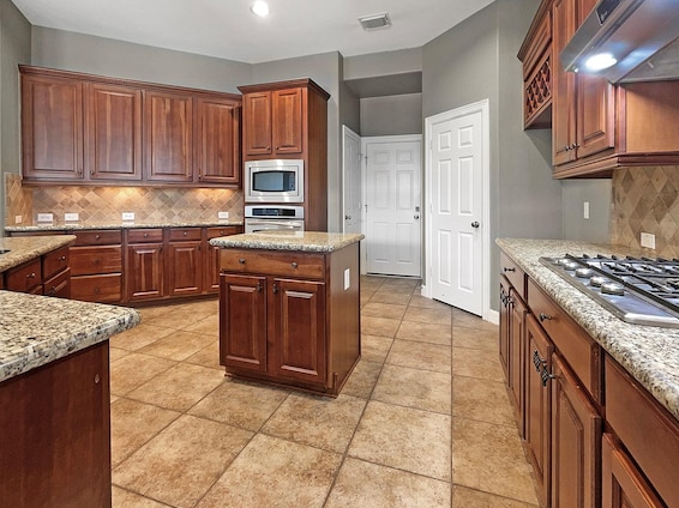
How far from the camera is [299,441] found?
1847mm

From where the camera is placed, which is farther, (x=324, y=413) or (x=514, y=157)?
(x=514, y=157)

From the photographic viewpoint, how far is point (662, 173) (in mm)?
1821

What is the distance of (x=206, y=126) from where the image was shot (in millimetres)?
4735

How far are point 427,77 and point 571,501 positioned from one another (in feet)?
14.9

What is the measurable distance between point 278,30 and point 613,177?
3584 millimetres

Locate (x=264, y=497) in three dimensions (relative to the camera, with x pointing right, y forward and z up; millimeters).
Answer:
(-290, 1482, -944)

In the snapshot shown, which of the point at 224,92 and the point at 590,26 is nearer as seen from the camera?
the point at 590,26

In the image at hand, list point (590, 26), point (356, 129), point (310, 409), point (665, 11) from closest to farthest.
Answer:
point (665, 11)
point (590, 26)
point (310, 409)
point (356, 129)

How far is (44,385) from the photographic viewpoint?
2.22 ft

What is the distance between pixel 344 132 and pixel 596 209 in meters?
3.26

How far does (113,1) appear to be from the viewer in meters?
3.71

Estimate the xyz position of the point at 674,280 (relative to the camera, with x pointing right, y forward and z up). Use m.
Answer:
(0.97, 1.14, -0.08)

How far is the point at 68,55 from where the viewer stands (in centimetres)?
426

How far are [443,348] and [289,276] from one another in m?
1.51

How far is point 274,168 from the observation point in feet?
15.1

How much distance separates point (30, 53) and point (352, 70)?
11.5 ft

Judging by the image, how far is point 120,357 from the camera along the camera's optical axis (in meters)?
2.88

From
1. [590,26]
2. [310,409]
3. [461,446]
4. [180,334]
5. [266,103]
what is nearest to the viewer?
[590,26]

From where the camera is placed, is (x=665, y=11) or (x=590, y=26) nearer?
(x=665, y=11)

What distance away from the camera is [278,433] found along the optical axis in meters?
1.92

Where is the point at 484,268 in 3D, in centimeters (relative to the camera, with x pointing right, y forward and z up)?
(141, 383, -15)

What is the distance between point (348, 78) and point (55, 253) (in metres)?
3.92
